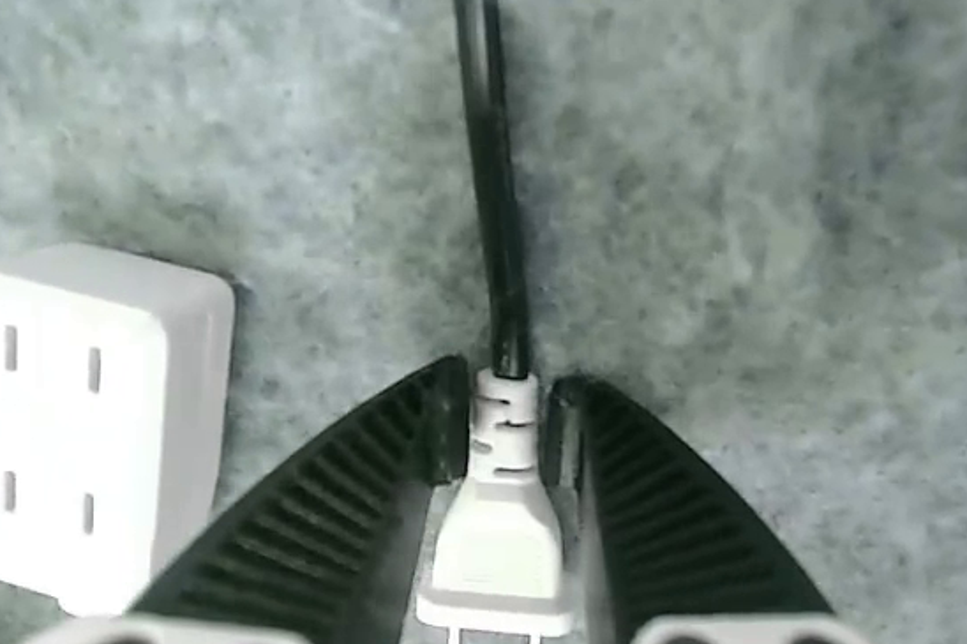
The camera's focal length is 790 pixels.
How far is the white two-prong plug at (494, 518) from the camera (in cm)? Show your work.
Real size ≈ 3.7 cm
Edges: (494, 374), (494, 630)
Size in pixels = 630 - 374 = 256 px
Distance from the camera = focal length · real size / size in pixels = 790 · 3.7 / 256 = 11.4 cm
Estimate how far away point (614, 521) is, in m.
0.092
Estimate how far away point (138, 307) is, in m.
0.102
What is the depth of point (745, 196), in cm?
10.4
